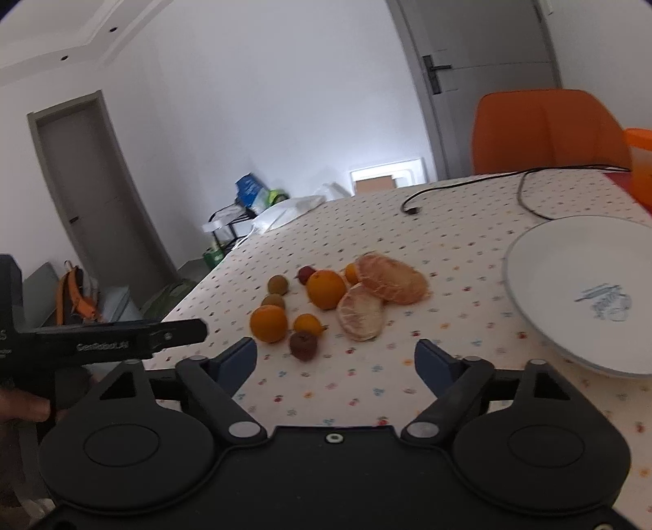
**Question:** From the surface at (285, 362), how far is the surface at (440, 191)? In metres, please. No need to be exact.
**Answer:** 0.41 metres.

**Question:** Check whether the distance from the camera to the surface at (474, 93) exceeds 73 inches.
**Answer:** No.

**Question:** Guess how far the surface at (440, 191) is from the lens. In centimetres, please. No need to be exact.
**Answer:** 51 centimetres.

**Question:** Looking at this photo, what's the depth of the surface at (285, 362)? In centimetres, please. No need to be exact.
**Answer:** 26 centimetres.

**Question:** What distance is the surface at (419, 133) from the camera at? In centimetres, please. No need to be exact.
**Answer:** 159 centimetres.

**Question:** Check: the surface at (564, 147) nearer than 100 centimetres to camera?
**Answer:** Yes.

